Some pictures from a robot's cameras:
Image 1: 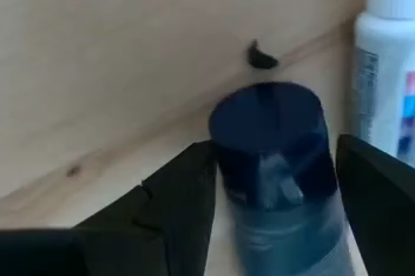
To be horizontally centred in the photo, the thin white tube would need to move left.
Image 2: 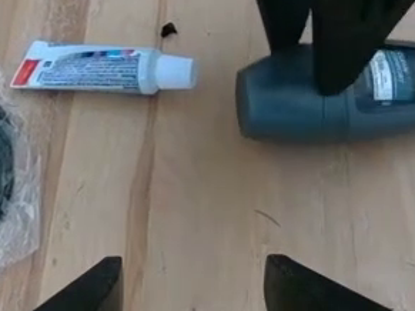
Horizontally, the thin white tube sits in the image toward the left.
